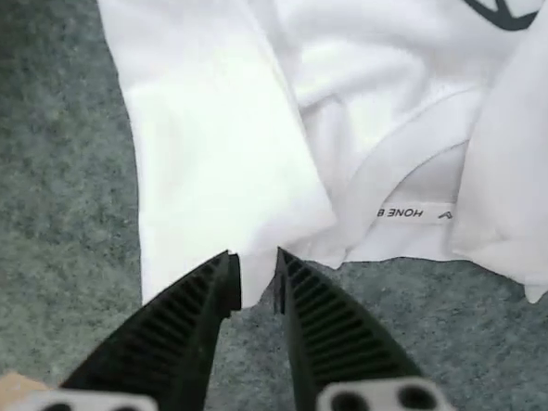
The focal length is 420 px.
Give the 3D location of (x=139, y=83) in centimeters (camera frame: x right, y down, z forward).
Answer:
(-5.0, -4.5, 15.7)

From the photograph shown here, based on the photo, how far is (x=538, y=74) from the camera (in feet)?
0.499

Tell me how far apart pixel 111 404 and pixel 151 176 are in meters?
0.103

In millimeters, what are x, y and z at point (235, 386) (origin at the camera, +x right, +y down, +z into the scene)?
(-21, 95, 223)

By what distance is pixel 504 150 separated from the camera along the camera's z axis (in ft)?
0.537

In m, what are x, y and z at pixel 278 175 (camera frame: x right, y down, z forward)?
(0.002, -0.011, 0.162)

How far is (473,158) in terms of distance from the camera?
165 millimetres

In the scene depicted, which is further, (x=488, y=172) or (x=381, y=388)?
(x=488, y=172)

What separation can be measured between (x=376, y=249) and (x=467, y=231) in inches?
1.46

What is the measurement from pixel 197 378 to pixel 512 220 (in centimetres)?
14.1

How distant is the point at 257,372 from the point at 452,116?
153 millimetres

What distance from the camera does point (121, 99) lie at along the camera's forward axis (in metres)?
0.159

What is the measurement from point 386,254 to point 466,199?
40 millimetres

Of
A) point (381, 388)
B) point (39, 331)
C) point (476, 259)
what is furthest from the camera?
point (39, 331)

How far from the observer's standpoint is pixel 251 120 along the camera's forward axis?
159mm

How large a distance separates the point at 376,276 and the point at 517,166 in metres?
0.072

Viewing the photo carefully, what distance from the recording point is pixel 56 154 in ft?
0.554

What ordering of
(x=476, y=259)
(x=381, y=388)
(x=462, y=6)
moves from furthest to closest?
(x=476, y=259) → (x=462, y=6) → (x=381, y=388)

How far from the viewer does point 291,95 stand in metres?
0.156

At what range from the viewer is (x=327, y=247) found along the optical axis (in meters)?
0.181

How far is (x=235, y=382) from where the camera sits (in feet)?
0.726

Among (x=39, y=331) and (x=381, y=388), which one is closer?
(x=381, y=388)
